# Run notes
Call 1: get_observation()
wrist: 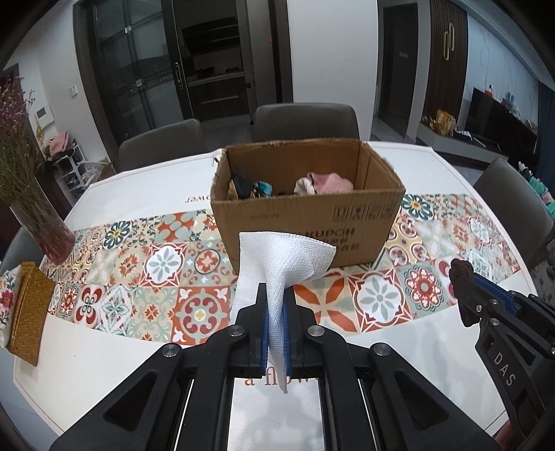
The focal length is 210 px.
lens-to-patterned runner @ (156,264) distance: 36.6 centimetres
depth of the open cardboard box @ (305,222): 24.7 centimetres
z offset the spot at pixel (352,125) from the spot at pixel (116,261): 28.0 centimetres
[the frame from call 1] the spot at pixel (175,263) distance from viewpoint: 36.5 centimetres
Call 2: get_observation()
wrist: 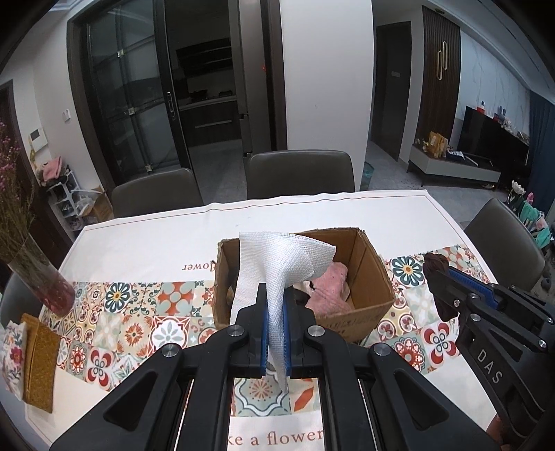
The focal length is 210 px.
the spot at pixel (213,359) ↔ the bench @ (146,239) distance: 64.5 centimetres
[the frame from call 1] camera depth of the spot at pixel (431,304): 26.9 centimetres
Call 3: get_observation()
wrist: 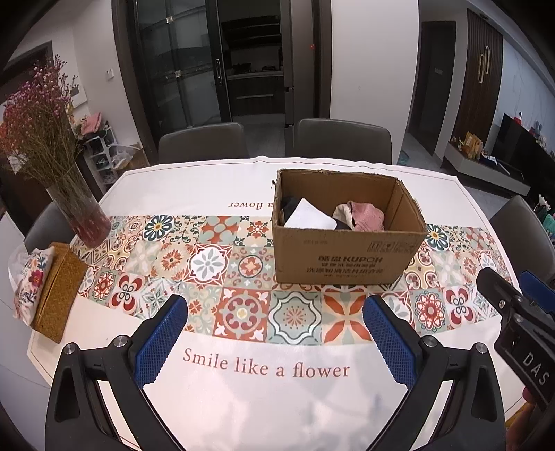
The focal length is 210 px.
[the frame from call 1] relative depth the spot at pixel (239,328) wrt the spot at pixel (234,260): -22.2 centimetres
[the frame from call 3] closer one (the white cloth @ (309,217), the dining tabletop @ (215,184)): the white cloth
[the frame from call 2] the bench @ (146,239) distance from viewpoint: 57.9 centimetres
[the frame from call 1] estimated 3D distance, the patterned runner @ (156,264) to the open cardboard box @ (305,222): 29.9 centimetres
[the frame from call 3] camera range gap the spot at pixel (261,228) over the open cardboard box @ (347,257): 18.3 centimetres
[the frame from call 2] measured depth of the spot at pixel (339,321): 24.0 centimetres
